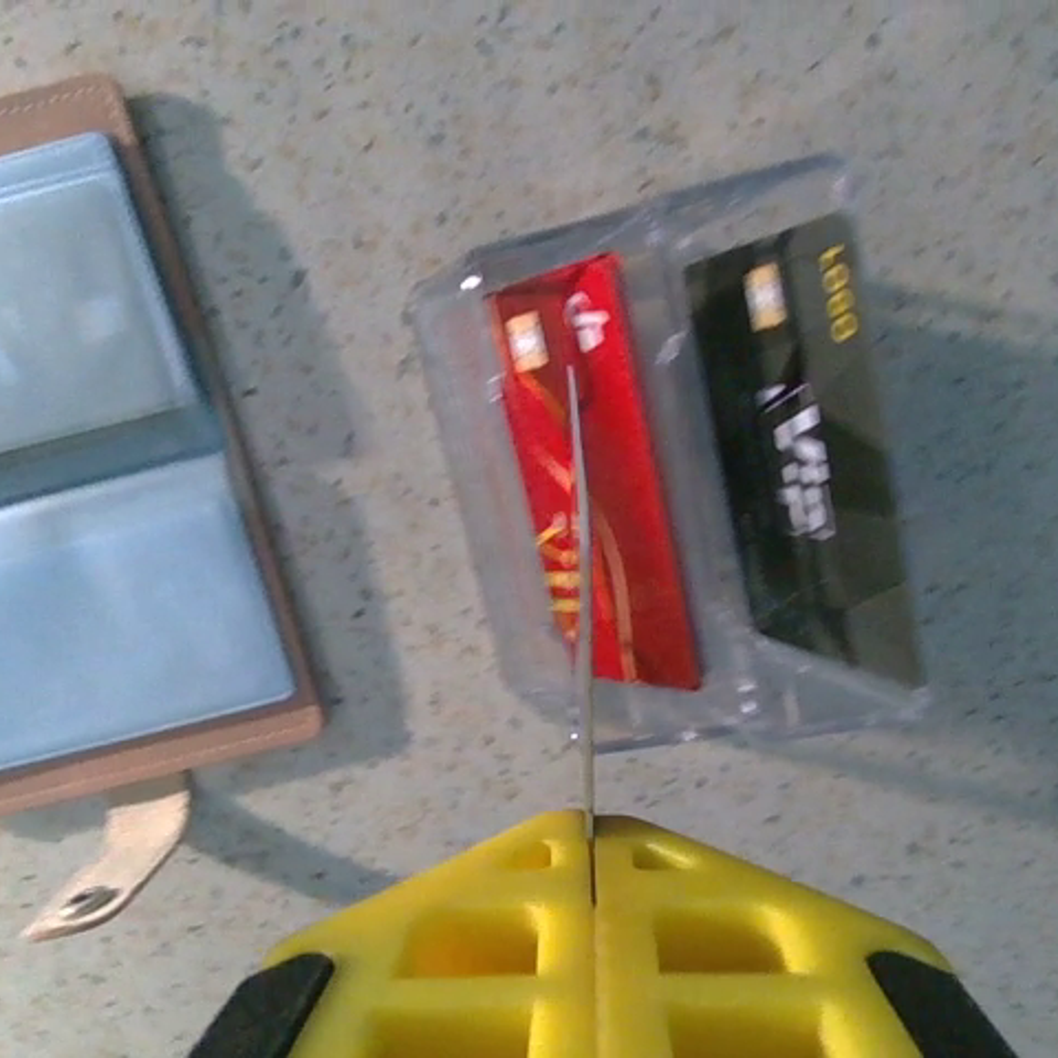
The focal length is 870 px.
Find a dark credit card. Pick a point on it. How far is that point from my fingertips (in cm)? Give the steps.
Where the fingertips would meet: pixel (595, 858), depth ≈ 9.3 cm
Dark credit card: pixel (779, 303), depth ≈ 16.1 cm
Ahead = object depth − fingertip depth = 16.1 − 9.3 = 6.8 cm
Right of the fingertips ≈ 3.5 cm
Down from the fingertips ≈ -7.8 cm
Distance = √(ahead² + right² + down²) = √(6.8² + 3.5² + (-7.8)²) = 10.9 cm
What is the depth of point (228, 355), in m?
0.204
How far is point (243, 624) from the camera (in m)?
0.207
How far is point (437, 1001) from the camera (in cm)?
5.7
